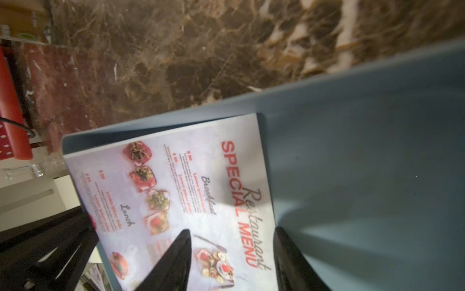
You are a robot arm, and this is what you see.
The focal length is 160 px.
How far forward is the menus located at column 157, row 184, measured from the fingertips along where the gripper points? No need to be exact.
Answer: Approx. 3 cm.
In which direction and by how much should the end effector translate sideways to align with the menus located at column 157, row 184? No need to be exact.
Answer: 5 cm to the left, roughly.
